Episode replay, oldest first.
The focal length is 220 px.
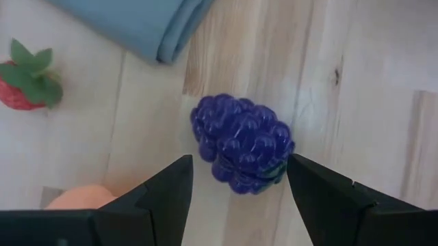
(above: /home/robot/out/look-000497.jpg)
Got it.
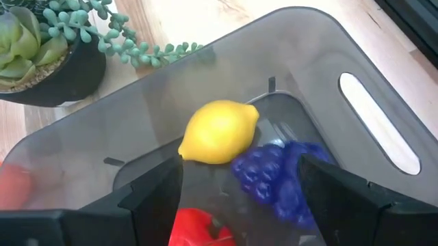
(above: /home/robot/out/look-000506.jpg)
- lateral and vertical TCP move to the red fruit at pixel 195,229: left 2.4 cm / down 4.3 cm
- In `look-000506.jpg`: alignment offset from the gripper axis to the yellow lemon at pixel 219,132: left 1.1 cm / up 0.1 cm
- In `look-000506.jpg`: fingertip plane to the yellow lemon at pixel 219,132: 3.5 cm
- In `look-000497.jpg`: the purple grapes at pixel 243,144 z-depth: 10.7 cm
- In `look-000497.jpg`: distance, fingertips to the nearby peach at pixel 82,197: 9.8 cm
